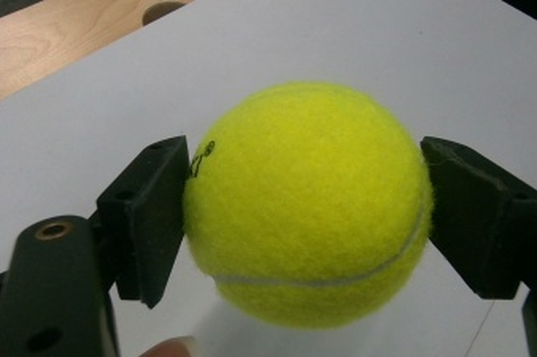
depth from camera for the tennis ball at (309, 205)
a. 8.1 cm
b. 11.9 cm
a. 8.1 cm
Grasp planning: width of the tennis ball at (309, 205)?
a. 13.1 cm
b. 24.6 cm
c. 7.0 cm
c. 7.0 cm
